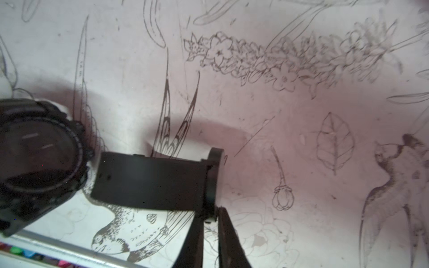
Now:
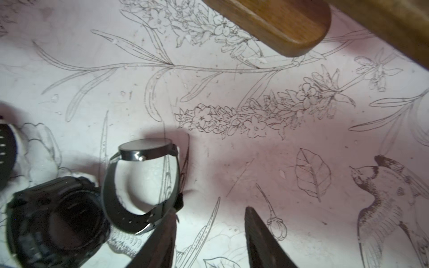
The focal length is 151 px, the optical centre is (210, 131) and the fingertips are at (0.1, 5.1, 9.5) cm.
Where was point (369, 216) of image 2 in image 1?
[379, 195]
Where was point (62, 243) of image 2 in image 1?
[12, 181]
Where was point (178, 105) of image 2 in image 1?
[190, 28]
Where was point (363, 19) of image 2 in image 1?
out of view
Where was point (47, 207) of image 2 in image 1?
out of view
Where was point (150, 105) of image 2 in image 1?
[151, 20]
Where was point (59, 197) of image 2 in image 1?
[7, 118]
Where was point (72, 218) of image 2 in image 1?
[29, 151]
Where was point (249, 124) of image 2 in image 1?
[276, 72]
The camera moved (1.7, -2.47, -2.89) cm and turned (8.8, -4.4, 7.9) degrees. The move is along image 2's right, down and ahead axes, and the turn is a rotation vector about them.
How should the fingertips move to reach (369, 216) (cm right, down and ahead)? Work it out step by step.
Match in image 1: (379, 195)
Lens distortion: small
Without the rotation = (379, 195) rotated by (-8.8, 4.4, -7.9) degrees = (433, 203)
Shift in x = 433 - 369 = 64 px
Pixels from centre = 433 - 210 = 223 px
Depth = (focal length * move right - pixels from centre * move ahead) / shift = (151 * 1.7 - 223 * (-2.89)) / 64 = (256.7 - (-644.47)) / 64 = 901.17 / 64 = 14.1 cm
Right of the camera ~ 14.9 cm
Down from the camera ~ 7.4 cm
Offset = (right, down, depth) - fingertips = (14.9, 7.4, 14.1) - (0.1, 5.1, 9.5) = (14.8, 2.3, 4.6) cm
Between the fingers? no
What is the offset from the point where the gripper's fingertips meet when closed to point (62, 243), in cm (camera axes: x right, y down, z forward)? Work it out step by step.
Match in image 1: (12, 181)
Lens distortion: small
Without the rotation = (12, 181) rotated by (-8.8, 4.4, -7.9) degrees = (37, 229)
Shift in x = 37 - 62 = -25 px
Pixels from centre = 37 - 210 = -173 px
Depth = (focal length * move right - pixels from centre * move ahead) / shift = (151 * 1.7 - (-173) * (-2.89)) / (-25) = (256.7 - 499.97) / (-25) = -243.27 / (-25) = 9.7 cm
Right of the camera ~ -9.5 cm
Down from the camera ~ 6.8 cm
Offset = (right, down, depth) - fingertips = (-9.5, 6.8, 9.7) - (0.1, 5.1, 9.5) = (-9.6, 1.7, 0.2) cm
Between the fingers? no
